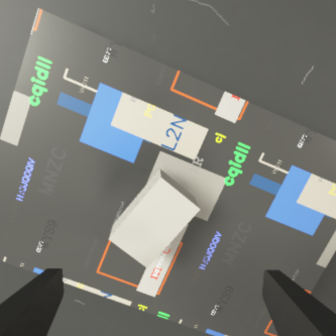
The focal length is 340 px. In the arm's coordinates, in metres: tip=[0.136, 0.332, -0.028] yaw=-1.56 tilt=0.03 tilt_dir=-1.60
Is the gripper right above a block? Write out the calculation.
Block: pixel (153, 218)
Going straight down, the gripper lands at: (160, 233)
Offset right in the image ~ -0.003 m
Offset up in the image ~ 0.008 m
Image right, in the arm's axes = (cos(yaw), sin(yaw)) = (cos(-1.56), sin(-1.56)) = (0.011, -1.000)
Image up, in the arm's axes = (-sin(yaw), cos(yaw)) = (1.000, 0.011)
Move = offset right * image right + offset up * image up = -0.003 * (0.011, -1.000) + 0.008 * (1.000, 0.011) = (0.008, 0.003) m
Goal = tip + move = (0.136, 0.332) + (0.008, 0.003) = (0.144, 0.335) m
Length of the move = sqrt(0.008**2 + 0.003**2) = 0.009 m
Lined up (within 0.02 m)? 0.009 < 0.02, so yes
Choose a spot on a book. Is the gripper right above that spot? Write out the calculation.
Book: pixel (185, 128)
Going straight down, the gripper lands at: (160, 233)
Offset right in the image ~ 0.014 m
Offset up in the image ~ 0.050 m
Image right, in the arm's axes = (cos(yaw), sin(yaw)) = (cos(-1.56), sin(-1.56)) = (0.011, -1.000)
Image up, in the arm's axes = (-sin(yaw), cos(yaw)) = (1.000, 0.011)
Move = offset right * image right + offset up * image up = 0.014 * (0.011, -1.000) + 0.050 * (1.000, 0.011) = (0.050, -0.013) m
Goal = tip + move = (0.136, 0.332) + (0.050, -0.013) = (0.186, 0.319) m
Length of the move = sqrt(0.050**2 + (-0.013)**2) = 0.052 m
Lined up (within 0.02 m)? 0.052 >= 0.02, so no
